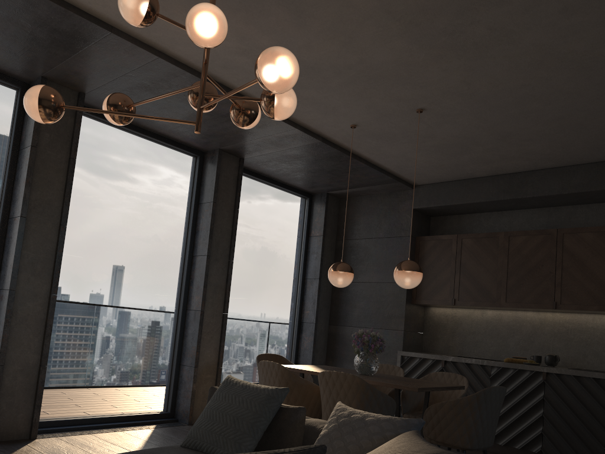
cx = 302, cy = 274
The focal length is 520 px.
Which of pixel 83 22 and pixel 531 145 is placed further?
pixel 531 145

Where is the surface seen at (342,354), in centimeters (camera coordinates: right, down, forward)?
(54, 108, 705)

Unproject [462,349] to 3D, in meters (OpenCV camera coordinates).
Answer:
(1.98, 0.92, 6.45)

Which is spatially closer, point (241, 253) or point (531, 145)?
point (531, 145)

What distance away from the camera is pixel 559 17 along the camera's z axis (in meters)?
3.07

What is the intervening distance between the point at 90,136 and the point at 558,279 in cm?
494

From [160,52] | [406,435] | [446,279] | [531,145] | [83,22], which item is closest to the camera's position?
[406,435]

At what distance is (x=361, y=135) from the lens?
5146mm

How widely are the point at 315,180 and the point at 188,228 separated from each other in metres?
1.80

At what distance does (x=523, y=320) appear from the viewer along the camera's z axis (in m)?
6.02

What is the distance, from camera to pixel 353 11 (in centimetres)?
319

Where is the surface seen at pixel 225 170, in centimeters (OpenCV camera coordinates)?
(-86, -118, 590)

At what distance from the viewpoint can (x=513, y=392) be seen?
5.43m

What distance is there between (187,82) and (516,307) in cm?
410

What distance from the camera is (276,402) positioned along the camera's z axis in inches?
111

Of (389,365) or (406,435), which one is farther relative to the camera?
(389,365)

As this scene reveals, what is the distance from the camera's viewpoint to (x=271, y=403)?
2.81 m

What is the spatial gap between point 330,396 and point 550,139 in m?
3.21

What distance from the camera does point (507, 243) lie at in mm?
5908

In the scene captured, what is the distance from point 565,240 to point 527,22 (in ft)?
9.82

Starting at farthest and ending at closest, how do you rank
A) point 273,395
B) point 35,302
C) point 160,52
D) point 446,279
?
point 446,279 → point 35,302 → point 160,52 → point 273,395

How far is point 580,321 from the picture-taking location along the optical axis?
5.62 meters

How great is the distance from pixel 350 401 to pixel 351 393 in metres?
0.06
